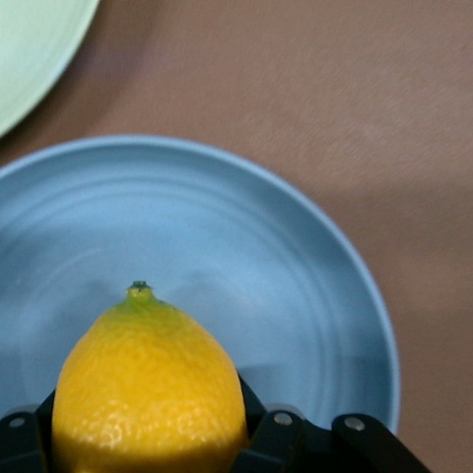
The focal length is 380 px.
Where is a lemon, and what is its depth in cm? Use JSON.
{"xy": [150, 396], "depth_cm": 9.5}
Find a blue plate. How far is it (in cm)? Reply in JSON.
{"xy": [42, 246], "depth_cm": 14.8}
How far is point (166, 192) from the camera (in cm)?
14.5
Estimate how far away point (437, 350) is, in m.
0.163
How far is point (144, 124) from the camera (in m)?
0.154
